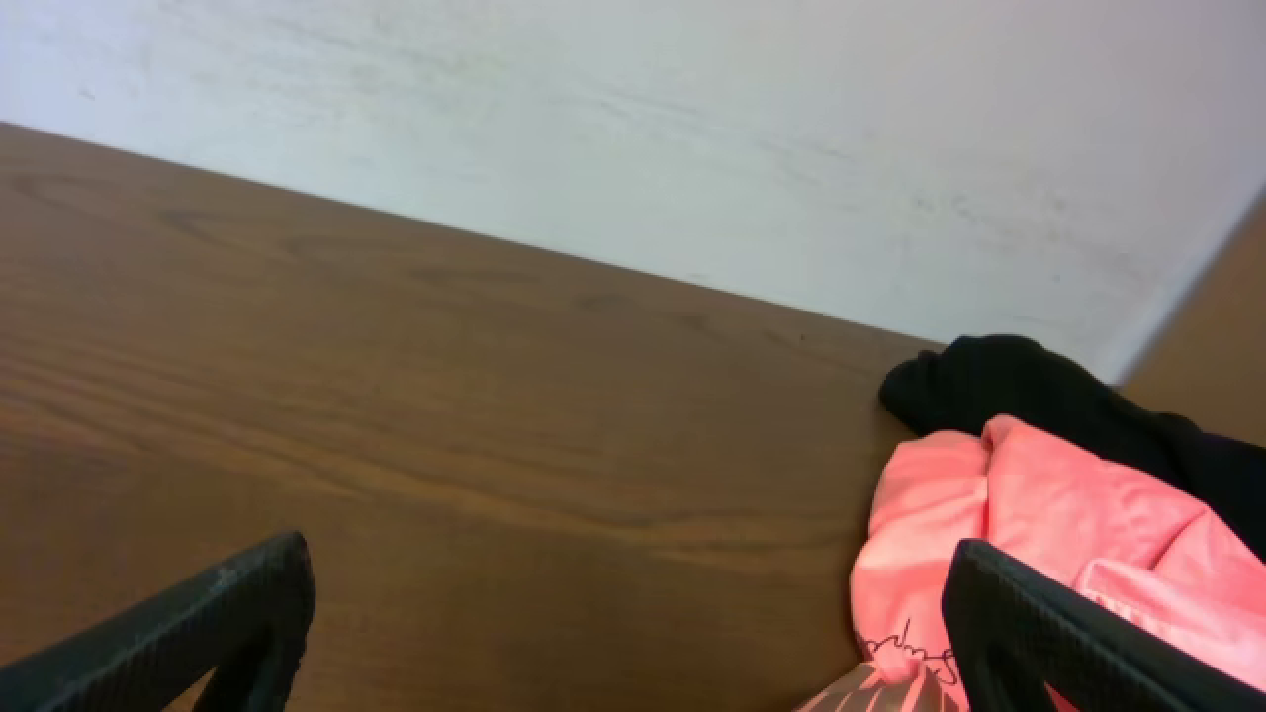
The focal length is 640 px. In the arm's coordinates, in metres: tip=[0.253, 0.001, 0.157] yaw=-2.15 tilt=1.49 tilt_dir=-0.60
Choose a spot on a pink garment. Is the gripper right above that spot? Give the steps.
Pink garment: at (1118, 534)
Spot straight below the gripper: below the picture
Offset right in the picture ≈ 0.252 m
Offset up in the picture ≈ 0.153 m
Picture right, in the arm's axes = (cos(yaw), sin(yaw)) = (cos(-2.15), sin(-2.15)) = (-0.547, -0.837)
Picture up, in the arm's axes = (-sin(yaw), cos(yaw)) = (0.837, -0.547)
Move = offset right · picture right + offset up · picture up = 0.252 · (-0.547, -0.837) + 0.153 · (0.837, -0.547) = (-0.010, -0.295) m
New position = tip + move = (0.253, 0.001) + (-0.010, -0.295) = (0.243, -0.294) m
Length of the move = √((-0.010)² + (-0.295)²) = 0.295 m
Lined up (within 0.02 m)? 0.295 ≥ 0.02, so no
